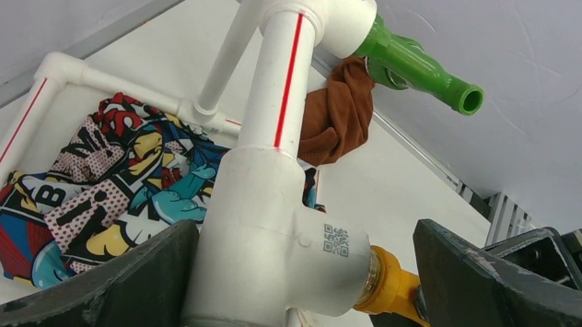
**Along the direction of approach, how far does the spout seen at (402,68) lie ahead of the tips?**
Estimated 12.8 centimetres.

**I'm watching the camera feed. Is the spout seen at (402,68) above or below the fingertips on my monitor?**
In the frame, the spout seen at (402,68) is above the fingertips.

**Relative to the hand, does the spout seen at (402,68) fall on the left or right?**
Pretty sure it's right.

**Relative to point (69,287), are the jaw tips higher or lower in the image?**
In the image, the jaw tips appear higher than point (69,287).

